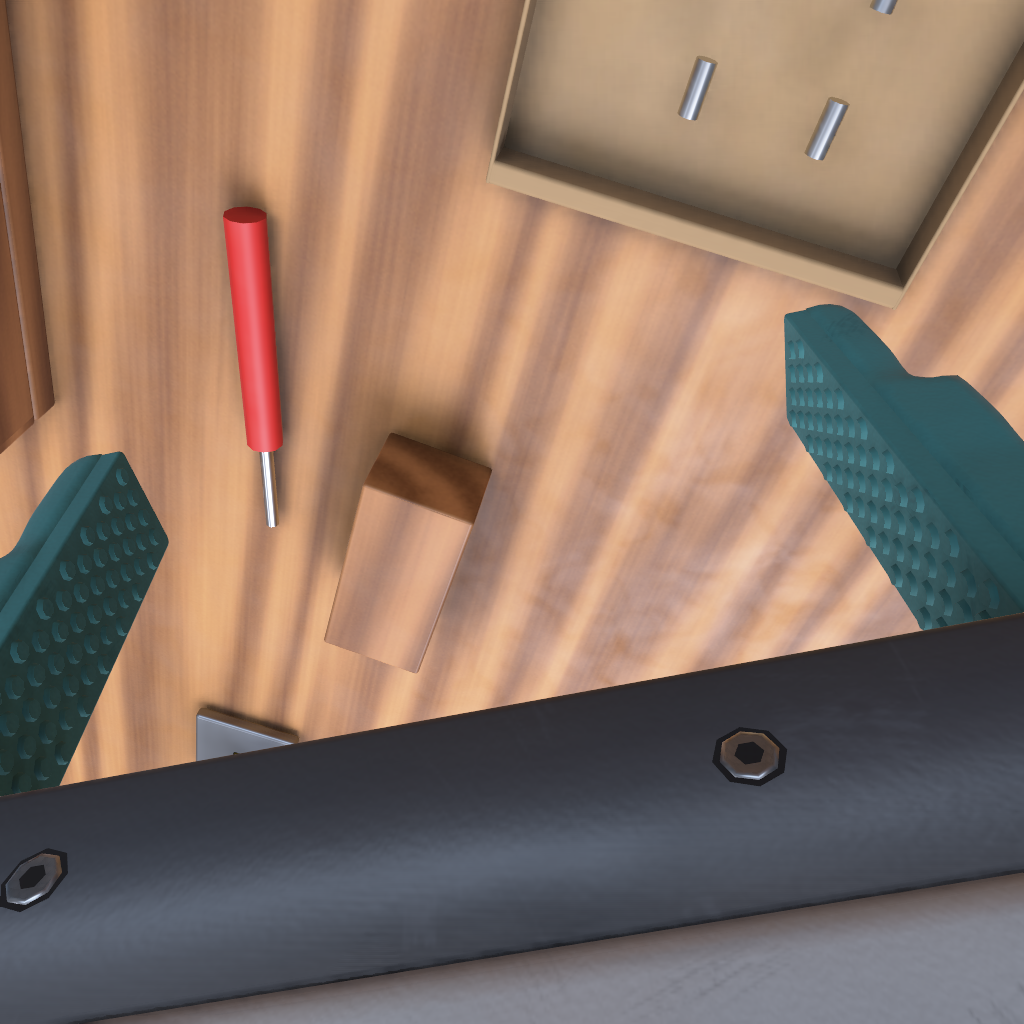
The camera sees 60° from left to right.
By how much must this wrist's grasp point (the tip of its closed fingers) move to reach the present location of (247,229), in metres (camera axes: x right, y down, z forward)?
(-0.112, -0.116, 0.257)

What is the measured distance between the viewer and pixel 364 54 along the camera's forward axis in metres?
0.369

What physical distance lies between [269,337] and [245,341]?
0.039 ft

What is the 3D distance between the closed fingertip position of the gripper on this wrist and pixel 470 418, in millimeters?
324

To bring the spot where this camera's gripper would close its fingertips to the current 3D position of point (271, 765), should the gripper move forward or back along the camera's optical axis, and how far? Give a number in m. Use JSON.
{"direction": "back", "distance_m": 0.085}

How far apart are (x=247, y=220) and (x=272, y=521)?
0.186 meters

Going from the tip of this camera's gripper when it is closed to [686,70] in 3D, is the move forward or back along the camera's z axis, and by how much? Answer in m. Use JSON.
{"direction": "forward", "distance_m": 0.198}

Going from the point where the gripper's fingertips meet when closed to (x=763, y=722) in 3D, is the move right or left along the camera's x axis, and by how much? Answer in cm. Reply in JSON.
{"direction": "right", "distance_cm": 2.6}

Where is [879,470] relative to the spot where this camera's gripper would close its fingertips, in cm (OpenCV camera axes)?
(5.6, 0.8, -3.9)

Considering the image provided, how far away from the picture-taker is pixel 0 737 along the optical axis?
107 millimetres

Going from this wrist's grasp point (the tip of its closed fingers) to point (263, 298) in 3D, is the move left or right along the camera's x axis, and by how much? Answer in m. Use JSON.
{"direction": "left", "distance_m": 0.112}

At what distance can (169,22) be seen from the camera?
1.233 ft

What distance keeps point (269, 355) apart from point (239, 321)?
0.023m

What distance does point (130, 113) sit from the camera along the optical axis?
15.88 inches

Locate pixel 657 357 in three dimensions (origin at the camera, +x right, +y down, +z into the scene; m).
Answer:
(0.071, -0.075, 0.431)

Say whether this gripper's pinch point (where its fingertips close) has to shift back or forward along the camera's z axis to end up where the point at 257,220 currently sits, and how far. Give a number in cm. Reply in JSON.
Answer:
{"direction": "forward", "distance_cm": 25.8}

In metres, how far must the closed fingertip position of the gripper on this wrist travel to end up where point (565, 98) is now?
0.265

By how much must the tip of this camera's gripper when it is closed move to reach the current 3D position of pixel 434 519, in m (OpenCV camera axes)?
(-0.030, 0.017, 0.303)

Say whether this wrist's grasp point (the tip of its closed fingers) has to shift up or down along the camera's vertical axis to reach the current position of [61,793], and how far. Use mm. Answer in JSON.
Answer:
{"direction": "down", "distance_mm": 35}

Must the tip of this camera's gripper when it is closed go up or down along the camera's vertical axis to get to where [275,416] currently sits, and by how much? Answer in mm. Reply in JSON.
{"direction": "up", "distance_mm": 38}
